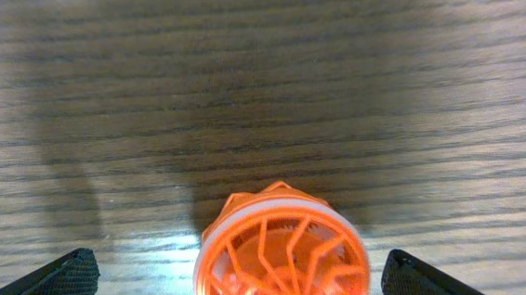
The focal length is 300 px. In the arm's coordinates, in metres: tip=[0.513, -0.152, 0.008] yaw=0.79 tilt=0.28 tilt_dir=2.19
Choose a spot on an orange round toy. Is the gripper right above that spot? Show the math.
Orange round toy: pixel (282, 273)
Spot straight below the gripper: (231, 266)
Offset right in the image ≈ 0.013 m
Offset up in the image ≈ 0.006 m, ignoring height (the point only appears below the landing spot because of the viewpoint)
Image right, in the arm's axes = (cos(yaw), sin(yaw)) = (cos(0.79), sin(0.79)) = (0.704, 0.710)
Image up, in the arm's axes = (-sin(yaw), cos(yaw)) = (-0.710, 0.704)
Move = offset right · image right + offset up · image up = 0.013 · (0.704, 0.710) + 0.006 · (-0.710, 0.704) = (0.005, 0.013) m
Goal = tip + move = (0.513, -0.152) + (0.005, 0.013) = (0.518, -0.139) m
Distance to move = √(0.005² + 0.013²) = 0.014 m
Lined up (within 0.02 m)? 0.014 < 0.02, so yes
